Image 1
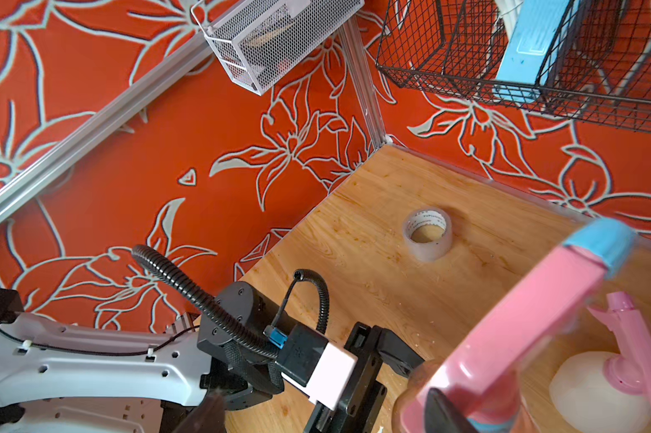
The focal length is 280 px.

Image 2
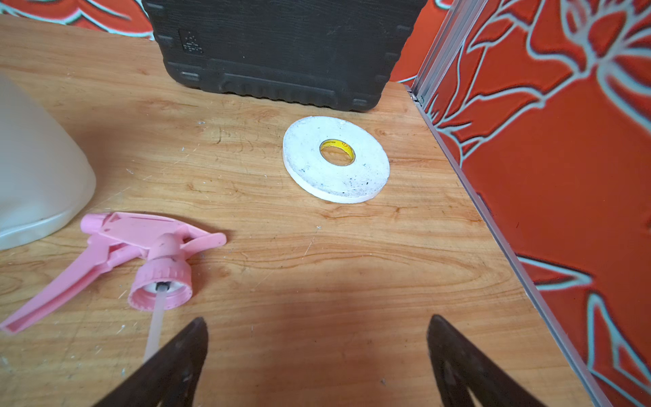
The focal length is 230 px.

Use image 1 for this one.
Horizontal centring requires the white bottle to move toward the left.
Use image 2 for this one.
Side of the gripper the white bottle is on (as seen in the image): left
